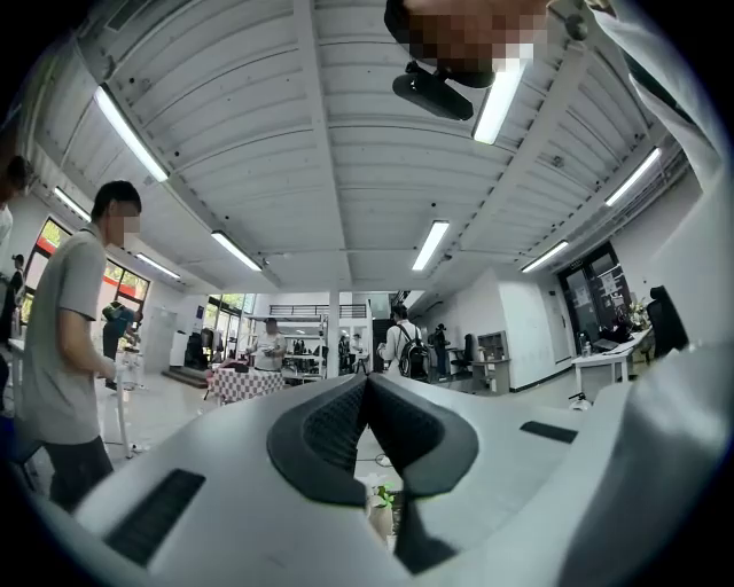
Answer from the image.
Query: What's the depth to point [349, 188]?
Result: 1.937 m
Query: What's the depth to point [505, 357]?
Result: 2.937 m
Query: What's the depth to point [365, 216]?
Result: 2.387 m
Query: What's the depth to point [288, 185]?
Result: 1.813 m
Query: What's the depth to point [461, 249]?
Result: 2.833 m
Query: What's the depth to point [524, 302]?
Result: 3.206 m
